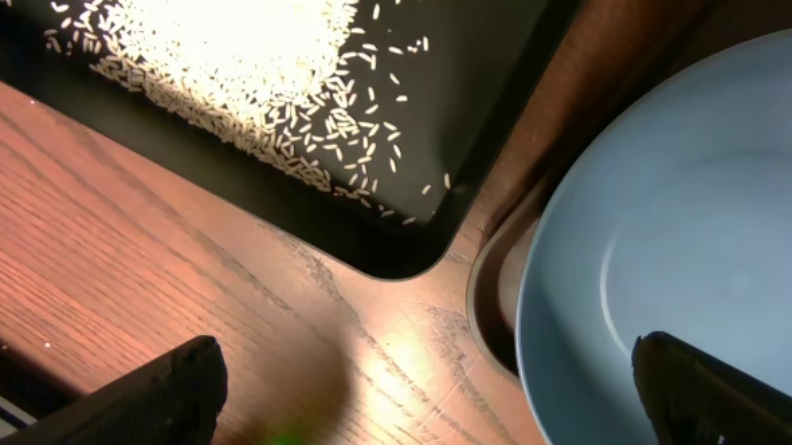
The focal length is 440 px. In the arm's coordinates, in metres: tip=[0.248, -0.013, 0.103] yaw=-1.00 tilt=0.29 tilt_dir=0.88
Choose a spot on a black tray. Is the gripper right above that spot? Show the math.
Black tray: at (496, 20)
Spot straight below the gripper: (442, 255)
Gap right in the picture: about 0.019 m
Gap up in the picture: about 0.095 m
Picture right, in the arm's axes = (cos(yaw), sin(yaw)) = (cos(-1.00), sin(-1.00)) = (0.540, -0.841)
Picture up, in the arm's axes = (-sin(yaw), cos(yaw)) = (0.841, 0.540)
Move = gap right * picture right + gap up * picture up = 0.019 * (0.540, -0.841) + 0.095 * (0.841, 0.540) = (0.090, 0.035) m
New position = tip + move = (0.248, -0.013) + (0.090, 0.035) = (0.338, 0.022) m
Length of the move = sqrt(0.090^2 + 0.035^2) = 0.097 m
Lined up (within 0.02 m)? 0.097 >= 0.02, so no
